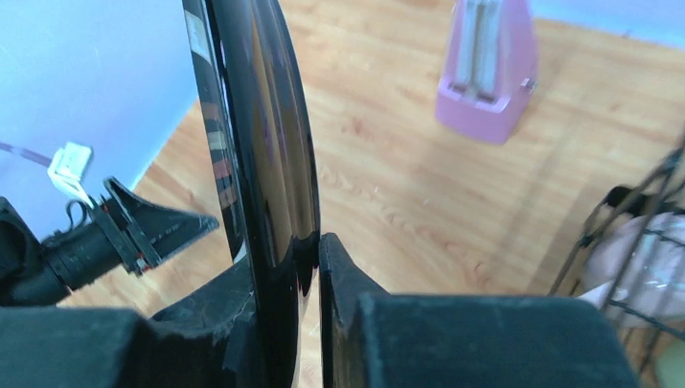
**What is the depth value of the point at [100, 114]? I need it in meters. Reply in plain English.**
The distance between the lens and the point at [100, 114] is 0.608 m.

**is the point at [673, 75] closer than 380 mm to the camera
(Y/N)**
N

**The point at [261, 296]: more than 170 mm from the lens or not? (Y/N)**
N

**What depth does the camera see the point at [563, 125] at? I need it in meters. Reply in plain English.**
Measured from the camera, the point at [563, 125] is 0.491 m away.

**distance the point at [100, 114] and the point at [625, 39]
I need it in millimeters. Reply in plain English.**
As the crow flies, the point at [100, 114] to the point at [625, 39] is 723 mm.

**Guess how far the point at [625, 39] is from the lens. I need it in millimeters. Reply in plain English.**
The point at [625, 39] lies at roughly 506 mm from the camera.

